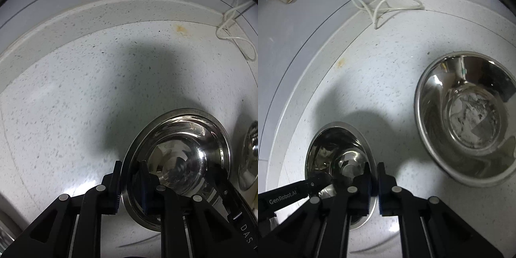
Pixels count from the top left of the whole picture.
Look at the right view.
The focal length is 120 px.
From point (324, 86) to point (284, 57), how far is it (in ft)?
0.47

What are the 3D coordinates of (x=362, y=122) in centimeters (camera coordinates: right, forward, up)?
(-4.1, 19.9, 1.1)

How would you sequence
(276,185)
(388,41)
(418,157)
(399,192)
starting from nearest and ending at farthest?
(399,192)
(418,157)
(388,41)
(276,185)

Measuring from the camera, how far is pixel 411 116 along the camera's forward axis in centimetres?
16.7

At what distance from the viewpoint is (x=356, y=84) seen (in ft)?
0.74

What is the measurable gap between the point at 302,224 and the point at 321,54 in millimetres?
341

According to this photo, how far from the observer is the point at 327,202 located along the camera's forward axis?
0.06 metres

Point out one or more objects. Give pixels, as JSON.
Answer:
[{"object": "loose white cable", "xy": [386, 10]}]

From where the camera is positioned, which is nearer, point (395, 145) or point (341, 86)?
point (395, 145)

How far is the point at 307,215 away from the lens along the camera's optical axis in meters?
0.04

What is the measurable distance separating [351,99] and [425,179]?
0.616 ft

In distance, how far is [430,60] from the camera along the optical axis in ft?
0.57

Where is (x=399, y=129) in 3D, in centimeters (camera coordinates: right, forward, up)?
(1.8, 17.0, 0.0)

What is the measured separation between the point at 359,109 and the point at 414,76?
0.358ft

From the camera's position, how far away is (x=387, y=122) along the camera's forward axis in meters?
0.18

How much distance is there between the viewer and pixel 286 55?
17.3 centimetres

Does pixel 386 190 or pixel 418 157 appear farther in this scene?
pixel 418 157

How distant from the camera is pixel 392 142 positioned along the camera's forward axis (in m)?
0.17
